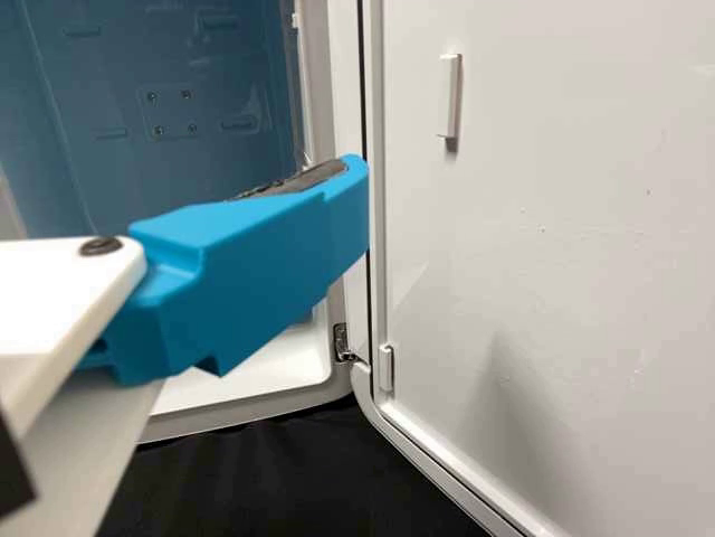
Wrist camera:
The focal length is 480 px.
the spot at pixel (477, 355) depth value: 10.1 inches
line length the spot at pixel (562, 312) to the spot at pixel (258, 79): 13.7 inches
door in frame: true
